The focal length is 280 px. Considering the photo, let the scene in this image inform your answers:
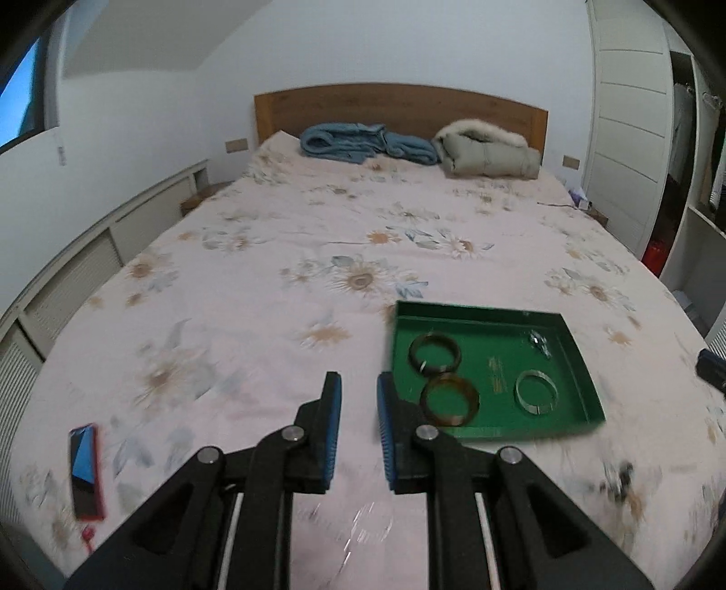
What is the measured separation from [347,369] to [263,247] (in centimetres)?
42.8

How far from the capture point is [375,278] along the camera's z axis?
53.2cm

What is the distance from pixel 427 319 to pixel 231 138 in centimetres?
184.9

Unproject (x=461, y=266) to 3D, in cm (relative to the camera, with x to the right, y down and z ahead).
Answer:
(21.7, -8.3, 56.3)

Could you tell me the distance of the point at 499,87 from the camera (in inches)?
45.62

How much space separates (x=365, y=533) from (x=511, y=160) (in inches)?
56.41

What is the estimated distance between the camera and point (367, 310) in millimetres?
463

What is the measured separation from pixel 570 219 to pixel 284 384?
1.200 meters

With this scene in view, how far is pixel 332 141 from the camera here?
1175 mm

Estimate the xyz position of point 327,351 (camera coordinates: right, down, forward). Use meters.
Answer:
(-0.046, 0.066, 0.393)

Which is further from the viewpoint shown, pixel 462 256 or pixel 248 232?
pixel 248 232

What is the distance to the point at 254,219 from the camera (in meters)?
0.804

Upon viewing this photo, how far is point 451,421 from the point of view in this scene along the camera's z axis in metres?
0.297

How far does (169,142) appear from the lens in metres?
1.158

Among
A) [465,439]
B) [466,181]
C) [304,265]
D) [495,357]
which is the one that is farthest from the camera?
[466,181]

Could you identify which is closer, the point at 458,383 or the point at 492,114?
the point at 458,383

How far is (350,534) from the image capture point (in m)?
0.206

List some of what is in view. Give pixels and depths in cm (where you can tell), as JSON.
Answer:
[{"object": "green tray", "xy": [586, 381], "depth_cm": 29.6}, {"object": "silver bangle", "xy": [537, 391]}, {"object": "red phone", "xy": [85, 470]}]
